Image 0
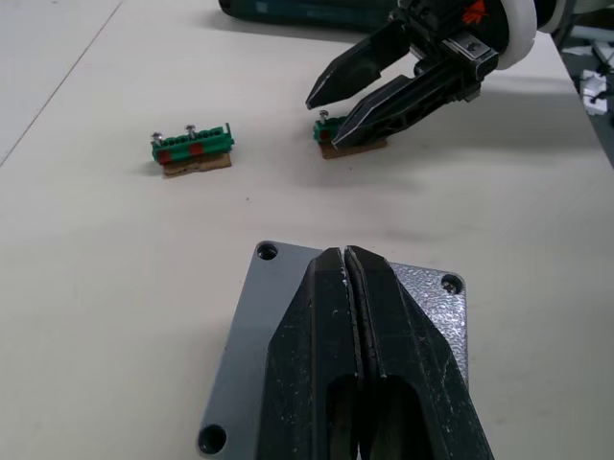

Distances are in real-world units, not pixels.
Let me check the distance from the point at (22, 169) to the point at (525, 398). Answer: 30.6cm
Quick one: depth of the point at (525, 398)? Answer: 15.9cm
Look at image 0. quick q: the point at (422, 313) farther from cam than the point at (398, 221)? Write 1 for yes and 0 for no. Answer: 0
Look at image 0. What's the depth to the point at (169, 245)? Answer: 20.4cm
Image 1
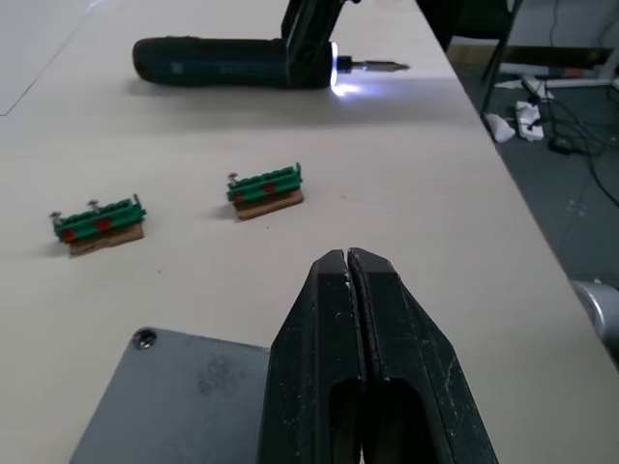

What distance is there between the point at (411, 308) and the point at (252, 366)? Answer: 7.0cm
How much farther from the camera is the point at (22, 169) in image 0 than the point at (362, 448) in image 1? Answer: 17.3cm
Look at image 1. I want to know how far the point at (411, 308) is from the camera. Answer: 7.2cm
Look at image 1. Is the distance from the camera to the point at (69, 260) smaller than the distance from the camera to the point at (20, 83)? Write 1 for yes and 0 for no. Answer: 1
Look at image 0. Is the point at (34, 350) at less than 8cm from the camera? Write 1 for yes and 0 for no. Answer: 0
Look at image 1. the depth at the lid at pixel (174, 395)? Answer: 11.7cm
